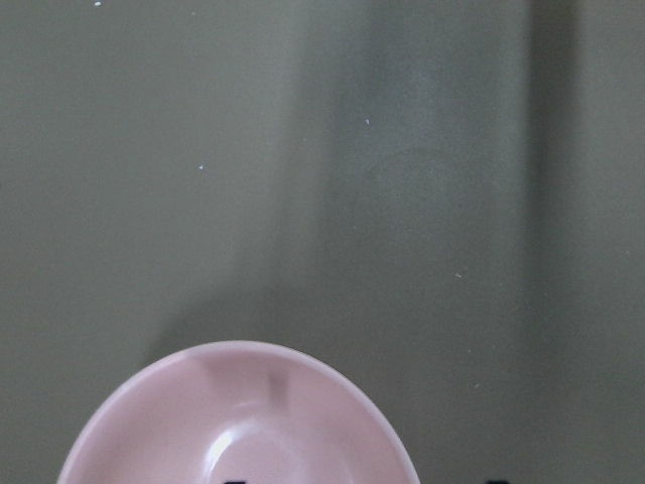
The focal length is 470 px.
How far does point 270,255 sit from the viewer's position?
236 millimetres

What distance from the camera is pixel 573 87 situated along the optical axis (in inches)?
9.36

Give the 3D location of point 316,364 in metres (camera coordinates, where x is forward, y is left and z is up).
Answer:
(0.183, 0.003, -0.049)

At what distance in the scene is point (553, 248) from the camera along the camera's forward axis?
222 mm

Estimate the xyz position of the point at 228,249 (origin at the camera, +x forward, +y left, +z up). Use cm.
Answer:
(23.9, 4.9, -0.5)

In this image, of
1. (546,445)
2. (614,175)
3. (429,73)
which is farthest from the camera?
(429,73)

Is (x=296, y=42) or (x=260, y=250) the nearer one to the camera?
(x=260, y=250)

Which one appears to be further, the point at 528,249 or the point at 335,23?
the point at 335,23

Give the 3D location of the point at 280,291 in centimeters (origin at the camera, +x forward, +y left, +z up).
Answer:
(23.2, 2.1, -2.6)

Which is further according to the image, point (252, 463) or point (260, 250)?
point (260, 250)

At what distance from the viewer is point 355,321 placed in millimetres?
225

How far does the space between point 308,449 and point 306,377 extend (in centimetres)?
4.2

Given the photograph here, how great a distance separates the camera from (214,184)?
0.25 metres

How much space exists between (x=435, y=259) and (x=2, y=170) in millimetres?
245

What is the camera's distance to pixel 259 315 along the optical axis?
0.23 metres

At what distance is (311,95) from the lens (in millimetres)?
253

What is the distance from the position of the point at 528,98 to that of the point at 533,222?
6.6 cm

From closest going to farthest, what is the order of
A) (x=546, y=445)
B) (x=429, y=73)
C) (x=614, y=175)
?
(x=546, y=445) → (x=614, y=175) → (x=429, y=73)

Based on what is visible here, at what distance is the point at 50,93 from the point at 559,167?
283 mm

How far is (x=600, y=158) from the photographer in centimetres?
22.9

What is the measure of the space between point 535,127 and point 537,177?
0.03m

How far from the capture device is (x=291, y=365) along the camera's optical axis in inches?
7.30

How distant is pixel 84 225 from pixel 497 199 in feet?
0.71
